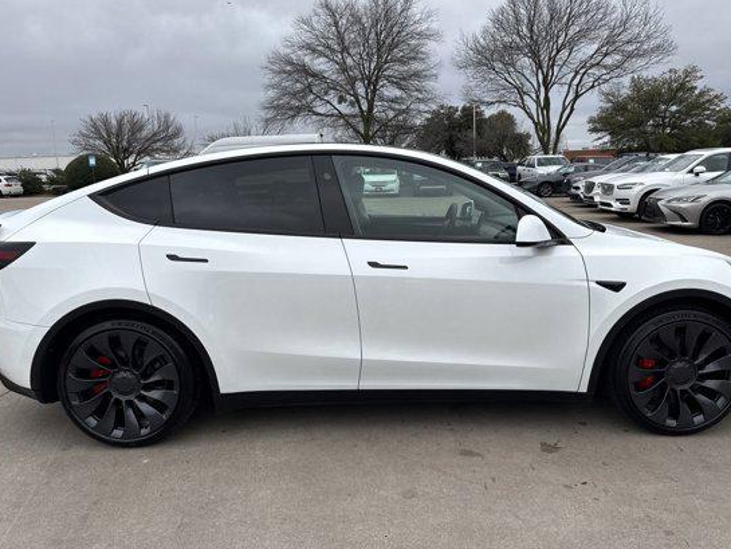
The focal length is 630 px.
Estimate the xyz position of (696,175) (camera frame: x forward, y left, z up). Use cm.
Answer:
(1458, -786, 236)

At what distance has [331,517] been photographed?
2.70 m

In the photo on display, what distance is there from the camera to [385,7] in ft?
118

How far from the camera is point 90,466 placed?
10.6ft

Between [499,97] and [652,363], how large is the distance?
37.7 meters

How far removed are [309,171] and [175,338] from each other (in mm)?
1115

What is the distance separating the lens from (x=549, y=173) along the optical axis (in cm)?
2595

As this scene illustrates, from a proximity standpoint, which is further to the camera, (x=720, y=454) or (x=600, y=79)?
(x=600, y=79)

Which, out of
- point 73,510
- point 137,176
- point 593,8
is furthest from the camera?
point 593,8

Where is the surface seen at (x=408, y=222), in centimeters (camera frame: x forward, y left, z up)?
(331, -23, 28)

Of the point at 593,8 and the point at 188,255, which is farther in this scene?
the point at 593,8

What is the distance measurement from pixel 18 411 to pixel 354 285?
2395mm

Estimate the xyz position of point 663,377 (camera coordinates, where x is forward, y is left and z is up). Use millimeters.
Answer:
(3236, -1562, -542)

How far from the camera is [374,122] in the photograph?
3756 centimetres

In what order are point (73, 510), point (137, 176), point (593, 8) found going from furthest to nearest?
point (593, 8), point (137, 176), point (73, 510)

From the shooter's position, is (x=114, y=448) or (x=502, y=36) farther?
(x=502, y=36)

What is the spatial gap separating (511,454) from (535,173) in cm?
2432

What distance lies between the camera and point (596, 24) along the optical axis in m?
34.9

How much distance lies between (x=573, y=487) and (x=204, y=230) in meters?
2.19

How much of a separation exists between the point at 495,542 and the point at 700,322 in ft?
5.33

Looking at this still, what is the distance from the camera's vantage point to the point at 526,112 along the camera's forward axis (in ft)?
128

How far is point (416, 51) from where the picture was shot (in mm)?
36285

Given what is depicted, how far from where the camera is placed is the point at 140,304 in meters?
3.19
